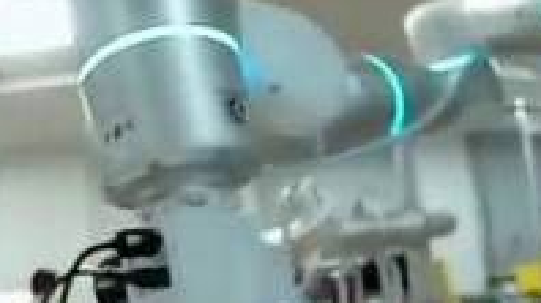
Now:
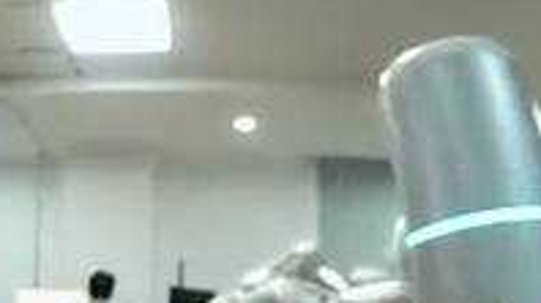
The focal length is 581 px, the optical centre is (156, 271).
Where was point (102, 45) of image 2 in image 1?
[14, 44]
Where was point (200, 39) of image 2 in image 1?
hidden
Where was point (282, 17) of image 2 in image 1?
out of view
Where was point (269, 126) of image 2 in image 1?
hidden
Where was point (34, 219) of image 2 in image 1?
out of view
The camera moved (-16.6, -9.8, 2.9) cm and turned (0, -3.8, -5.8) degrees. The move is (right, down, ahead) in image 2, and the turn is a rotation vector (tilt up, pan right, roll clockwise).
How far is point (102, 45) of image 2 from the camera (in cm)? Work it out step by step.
Same point in image 1: (14, 44)
Lens distortion: too large to triangulate
Depth by eye ~ 323.0 cm
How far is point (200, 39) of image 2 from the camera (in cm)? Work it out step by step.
Same point in image 1: hidden, so can't triangulate
Depth by eye ~ 316.9 cm
